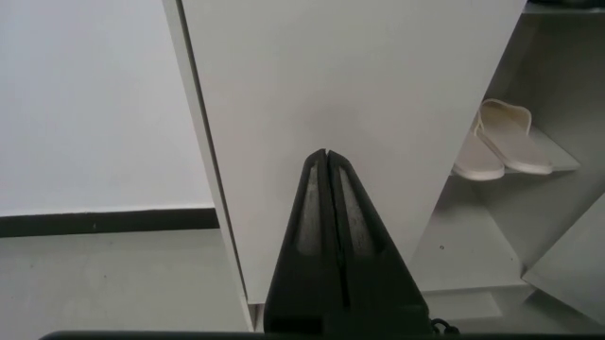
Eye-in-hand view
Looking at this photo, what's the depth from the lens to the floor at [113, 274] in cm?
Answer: 76.7 cm
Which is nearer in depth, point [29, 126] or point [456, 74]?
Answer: point [456, 74]
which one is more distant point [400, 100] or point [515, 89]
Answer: point [515, 89]
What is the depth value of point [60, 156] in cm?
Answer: 69.1 cm
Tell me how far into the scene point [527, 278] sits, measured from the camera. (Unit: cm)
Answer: 58.8 cm
